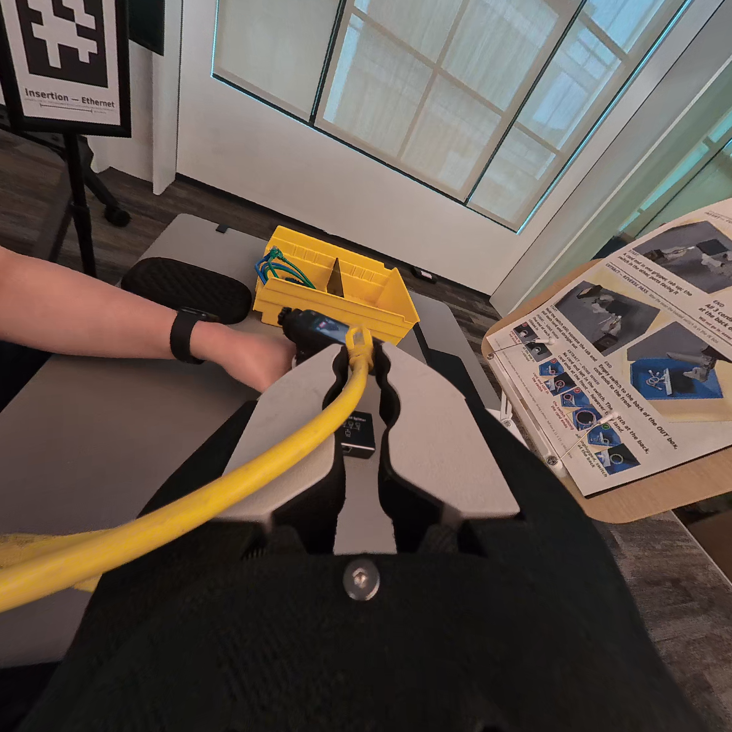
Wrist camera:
depth of the framed sign located at (67, 59)
A) 12.7 in
B) 6.9 in
C) 23.6 in
D) 43.7 in
Answer:
C
What's the depth to the switch located at (358, 435)?
A) 17.0 in
B) 27.0 in
Answer:
A
In three-dimensional space, how far apart are the grey table located at (99, 435) and pixel (322, 4)?
A) 116.8 in
B) 81.8 in
C) 57.3 in
Answer:
A
